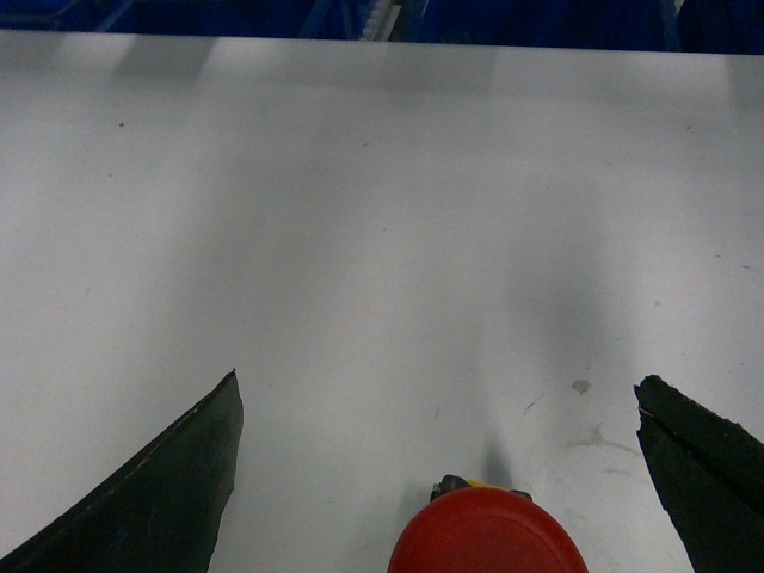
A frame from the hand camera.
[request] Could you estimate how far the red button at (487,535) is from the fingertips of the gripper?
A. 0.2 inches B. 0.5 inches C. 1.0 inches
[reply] C. 1.0 inches
